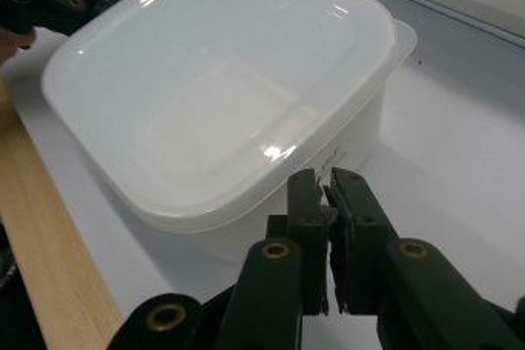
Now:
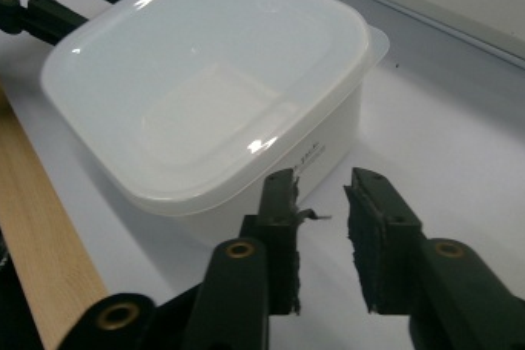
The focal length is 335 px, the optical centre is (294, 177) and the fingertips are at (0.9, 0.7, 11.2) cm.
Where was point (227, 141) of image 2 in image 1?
[242, 149]
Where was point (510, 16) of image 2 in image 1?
out of view
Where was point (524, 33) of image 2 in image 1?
out of view
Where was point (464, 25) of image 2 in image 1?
[494, 17]
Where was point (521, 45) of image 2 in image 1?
out of view
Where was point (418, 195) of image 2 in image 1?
[443, 202]
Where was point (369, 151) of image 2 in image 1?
[390, 154]
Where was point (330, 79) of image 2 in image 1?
[355, 79]
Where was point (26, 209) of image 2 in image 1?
[34, 218]
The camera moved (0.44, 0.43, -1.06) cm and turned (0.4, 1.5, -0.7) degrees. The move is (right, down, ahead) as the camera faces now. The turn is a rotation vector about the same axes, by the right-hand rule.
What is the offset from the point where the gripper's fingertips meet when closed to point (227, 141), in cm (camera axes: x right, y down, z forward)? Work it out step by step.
Match in image 1: (242, 149)
Lens distortion: small, but the shift is too small to rely on once the turn is undone
Estimated depth ≈ 11.8 cm
Right of the camera = (x − centre x) × depth ÷ focal length = (227 − 294) × 11.8 ÷ 335 = -2.4 cm
Down from the camera = (y − centre y) × depth ÷ focal length = (141 − 177) × 11.8 ÷ 335 = -1.3 cm
From the fingertips = (right, down, depth) − fingertips = (-2.4, -1.3, 11.8) − (0.9, 0.7, 11.2) = (-3.3, -2.0, 0.6) cm
If I closed now, would that point be between the fingertips? maybe
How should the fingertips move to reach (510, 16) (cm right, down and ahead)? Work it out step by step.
Match in image 1: out of view, so can't triangulate
Estimated depth ≈ 18.7 cm
Right of the camera ≈ 12.2 cm
Down from the camera ≈ -9.1 cm
From the fingertips = (right, down, depth) − fingertips = (12.2, -9.1, 18.7) − (0.9, 0.7, 11.2) = (11.3, -9.8, 7.5) cm
If I closed now, would that point be between the fingertips? no
